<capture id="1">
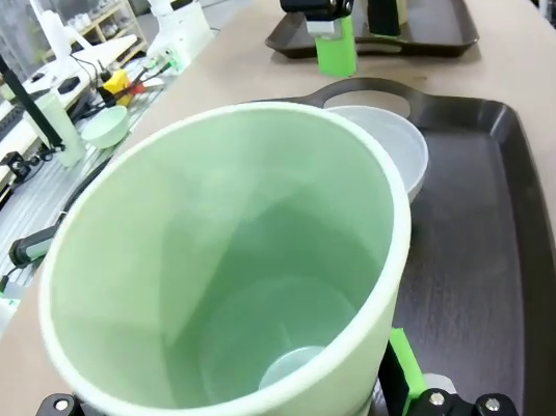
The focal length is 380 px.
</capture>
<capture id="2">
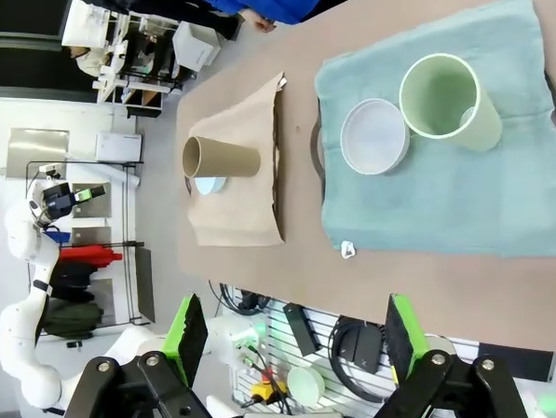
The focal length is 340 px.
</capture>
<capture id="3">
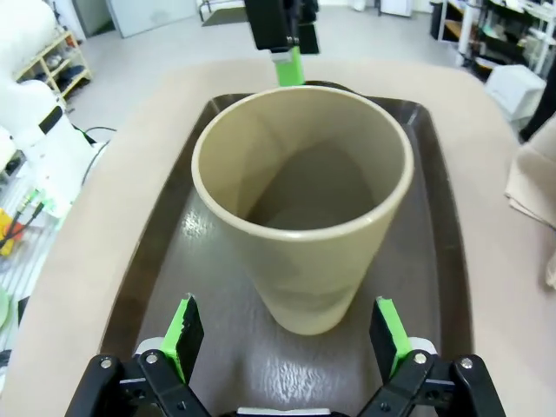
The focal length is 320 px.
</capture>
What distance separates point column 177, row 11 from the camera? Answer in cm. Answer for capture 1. 78.0cm
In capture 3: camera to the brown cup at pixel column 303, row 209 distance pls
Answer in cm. 21.3cm
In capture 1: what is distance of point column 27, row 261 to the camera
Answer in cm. 53.8cm
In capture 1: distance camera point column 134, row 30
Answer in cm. 316.8cm
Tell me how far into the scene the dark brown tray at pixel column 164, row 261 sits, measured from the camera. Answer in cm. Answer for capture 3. 28.5cm
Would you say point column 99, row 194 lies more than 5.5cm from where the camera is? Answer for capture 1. Yes
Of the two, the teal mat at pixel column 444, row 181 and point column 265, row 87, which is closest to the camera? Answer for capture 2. The teal mat at pixel column 444, row 181
